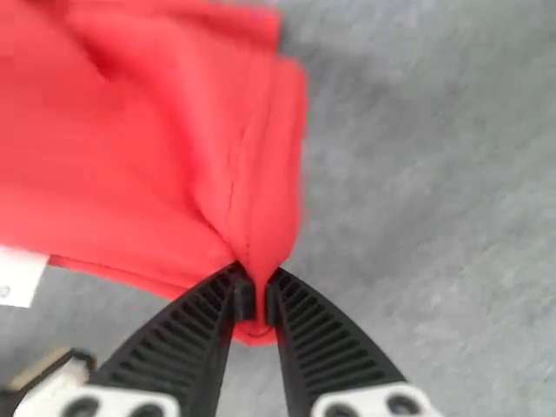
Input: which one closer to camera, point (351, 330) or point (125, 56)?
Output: Point (351, 330)
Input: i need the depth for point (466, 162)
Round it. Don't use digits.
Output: Twenty-three centimetres
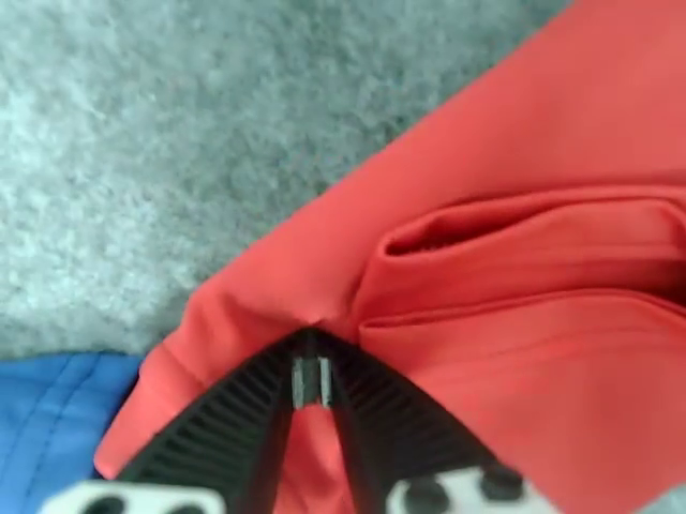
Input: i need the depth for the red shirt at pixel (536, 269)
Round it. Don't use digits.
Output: Eleven centimetres
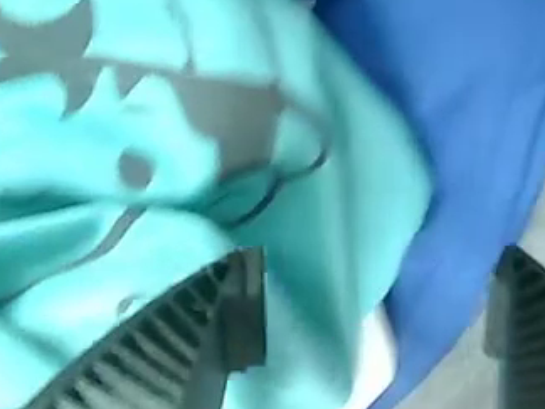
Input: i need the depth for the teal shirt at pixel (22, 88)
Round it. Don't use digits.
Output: Eighteen centimetres
